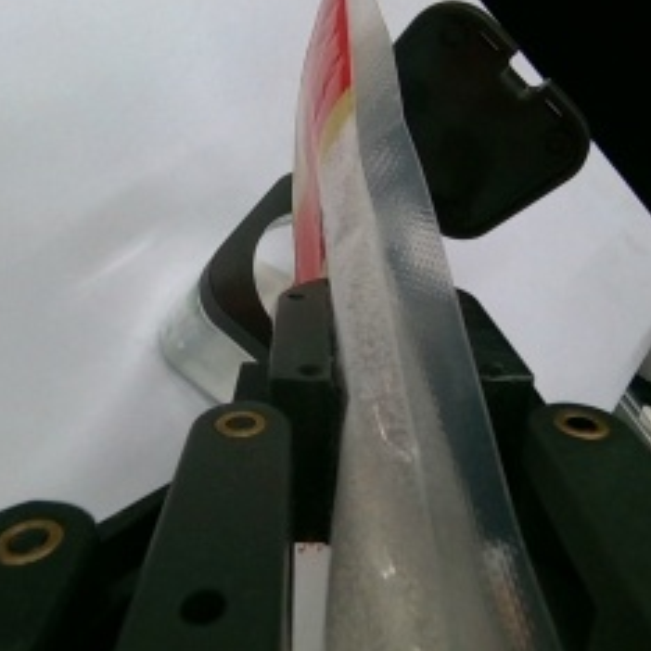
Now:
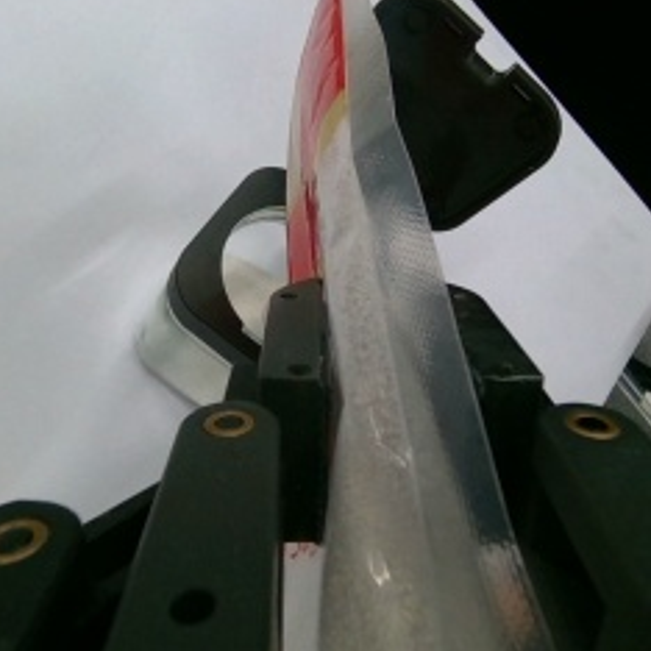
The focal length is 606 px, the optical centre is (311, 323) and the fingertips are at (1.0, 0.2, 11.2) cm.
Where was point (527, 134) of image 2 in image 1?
[555, 148]
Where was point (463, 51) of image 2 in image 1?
[498, 65]
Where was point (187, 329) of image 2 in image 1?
[217, 327]
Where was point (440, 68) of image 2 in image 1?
[474, 80]
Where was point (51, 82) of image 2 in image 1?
[79, 80]
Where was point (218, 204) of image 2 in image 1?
[250, 206]
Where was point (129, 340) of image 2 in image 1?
[153, 338]
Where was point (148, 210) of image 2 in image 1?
[175, 209]
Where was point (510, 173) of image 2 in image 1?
[538, 185]
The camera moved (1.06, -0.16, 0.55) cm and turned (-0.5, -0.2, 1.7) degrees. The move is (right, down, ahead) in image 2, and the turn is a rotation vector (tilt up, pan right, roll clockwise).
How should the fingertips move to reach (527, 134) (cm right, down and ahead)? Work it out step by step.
Same point in image 1: (555, 148)
Lens distortion: small
With the camera's turn undone = (555, 148) rotated by (0.5, 0.2, -1.7) degrees = (553, 135)
Disparity in x = 553 − 527 = 26 px
Pixels from centre = 553 − 311 = 242 px
Depth = (focal length × move right − pixels from centre × move ahead) / disparity = (606 × 1.06 − 242 × 0.55) / 26 = (642.36 − 133.1) / 26 = 509.26 / 26 = 19.6 cm
Right of the camera = (x − centre x) × depth / focal length = (527 − 311) × 19.6 / 606 = 7.0 cm
Down from the camera = (y − centre y) × depth / focal length = (134 − 323) × 19.6 / 606 = -6.1 cm
Offset = (right, down, depth) − fingertips = (7.0, -6.1, 19.6) − (1.0, 0.2, 11.2) = (6.0, -6.3, 8.4) cm
Between the fingers? no
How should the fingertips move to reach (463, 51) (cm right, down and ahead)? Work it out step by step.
Same point in image 1: (498, 65)
Lens distortion: small
With the camera's turn undone = (498, 65) rotated by (0.5, 0.2, -1.7) degrees = (493, 53)
Disparity in x = 493 − 463 = 30 px
Pixels from centre = 493 − 311 = 182 px
Depth = (focal length × move right − pixels from centre × move ahead) / disparity = (606 × 1.06 − 182 × 0.55) / 30 = (642.36 − 100.1) / 30 = 542.26 / 30 = 18.1 cm
Right of the camera = (x − centre x) × depth / focal length = (463 − 311) × 18.1 / 606 = 4.5 cm
Down from the camera = (y − centre y) × depth / focal length = (51 − 323) × 18.1 / 606 = -8.1 cm
Offset = (right, down, depth) − fingertips = (4.5, -8.1, 18.1) − (1.0, 0.2, 11.2) = (3.5, -8.3, 6.9) cm
Between the fingers? no
